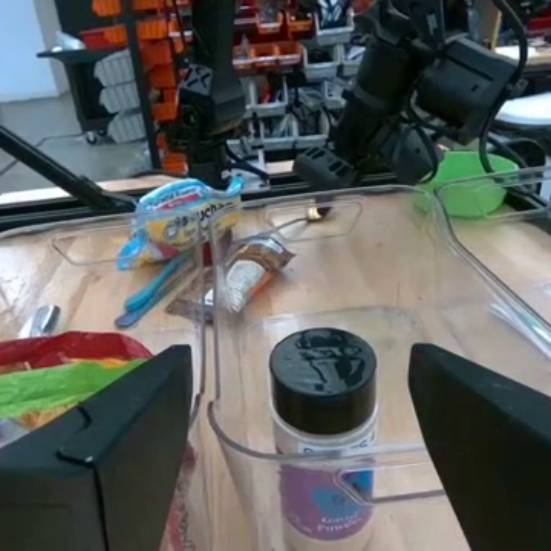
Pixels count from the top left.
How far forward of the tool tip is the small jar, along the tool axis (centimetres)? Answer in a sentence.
Measured along the approach axis, the fingertips are short of the small jar by 8.5 centimeters.

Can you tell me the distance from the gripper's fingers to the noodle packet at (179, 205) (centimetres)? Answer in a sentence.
From the fingertips, the distance to the noodle packet at (179, 205) comes to 41.2 centimeters.

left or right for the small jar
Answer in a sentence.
To line up with the small jar, the gripper must shift right.

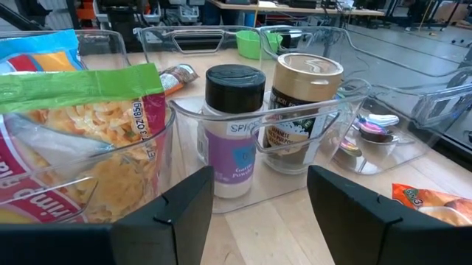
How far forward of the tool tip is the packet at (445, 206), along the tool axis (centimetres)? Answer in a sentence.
Measured along the approach axis, the fingertips are short of the packet at (445, 206) by 5.0 centimeters.

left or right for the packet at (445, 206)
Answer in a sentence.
To line up with the packet at (445, 206), the gripper must shift right.

